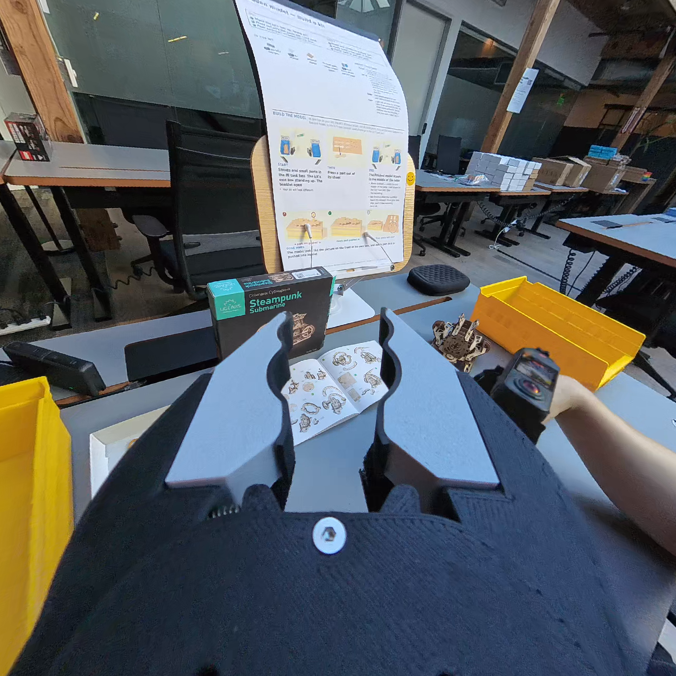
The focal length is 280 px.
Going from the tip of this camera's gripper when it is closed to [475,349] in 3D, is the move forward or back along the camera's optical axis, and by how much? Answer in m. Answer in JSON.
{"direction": "forward", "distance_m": 0.445}

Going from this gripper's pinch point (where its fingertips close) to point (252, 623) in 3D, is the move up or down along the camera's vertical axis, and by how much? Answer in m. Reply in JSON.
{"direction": "down", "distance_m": 0.056}

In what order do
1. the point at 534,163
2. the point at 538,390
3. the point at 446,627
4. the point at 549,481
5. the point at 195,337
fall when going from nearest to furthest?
the point at 446,627
the point at 549,481
the point at 538,390
the point at 195,337
the point at 534,163

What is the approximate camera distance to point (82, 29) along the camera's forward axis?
2412mm

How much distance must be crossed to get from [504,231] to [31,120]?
14.054ft

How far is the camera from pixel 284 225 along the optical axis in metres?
0.474

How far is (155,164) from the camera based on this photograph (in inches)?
59.22

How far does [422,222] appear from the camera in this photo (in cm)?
399.8

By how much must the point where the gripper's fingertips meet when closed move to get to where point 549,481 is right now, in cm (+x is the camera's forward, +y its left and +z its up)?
(-9.1, -4.7, -4.6)

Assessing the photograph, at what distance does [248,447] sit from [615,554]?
53.2 centimetres

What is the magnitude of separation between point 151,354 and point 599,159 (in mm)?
6986

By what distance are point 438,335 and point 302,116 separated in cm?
46.9

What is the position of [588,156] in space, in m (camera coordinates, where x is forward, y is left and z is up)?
(4.855, -4.294, 3.101)

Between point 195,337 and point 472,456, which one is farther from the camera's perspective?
point 195,337

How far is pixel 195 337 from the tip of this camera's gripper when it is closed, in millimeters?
489

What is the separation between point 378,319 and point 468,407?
0.629 meters

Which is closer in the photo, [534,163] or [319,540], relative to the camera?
[319,540]

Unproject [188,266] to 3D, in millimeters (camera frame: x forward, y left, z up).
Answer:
(1228, 647, 310)

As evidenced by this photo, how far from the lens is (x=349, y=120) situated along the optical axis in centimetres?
48.1

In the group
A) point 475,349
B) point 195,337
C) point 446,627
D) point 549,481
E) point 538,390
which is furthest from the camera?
point 475,349

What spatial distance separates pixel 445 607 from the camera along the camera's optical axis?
4.2 cm

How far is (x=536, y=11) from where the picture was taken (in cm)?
328.8

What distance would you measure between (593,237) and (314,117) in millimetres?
1670

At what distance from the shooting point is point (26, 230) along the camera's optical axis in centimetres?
140.7

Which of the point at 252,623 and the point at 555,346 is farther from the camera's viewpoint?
the point at 555,346

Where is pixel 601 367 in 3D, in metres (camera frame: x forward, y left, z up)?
(0.516, -0.480, -0.054)

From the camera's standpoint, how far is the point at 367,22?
3.539 meters
